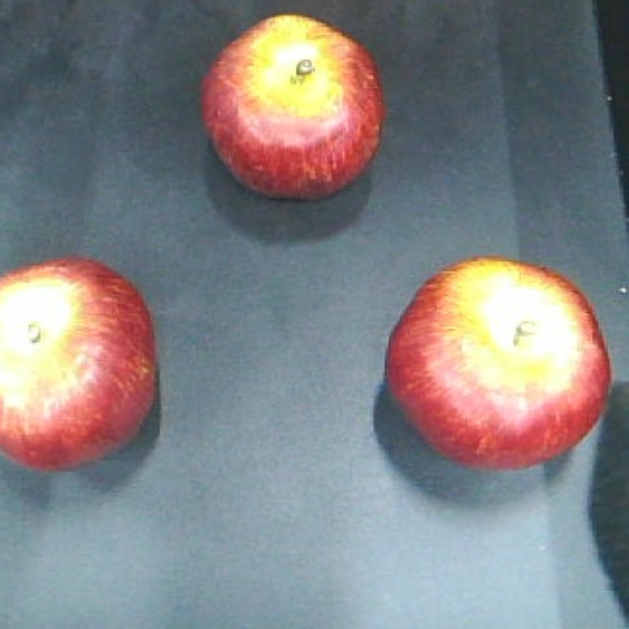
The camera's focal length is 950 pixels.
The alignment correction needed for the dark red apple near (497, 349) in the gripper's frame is 8.3 cm right and 9.0 cm down.
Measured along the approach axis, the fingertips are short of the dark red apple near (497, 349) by 18.4 cm.
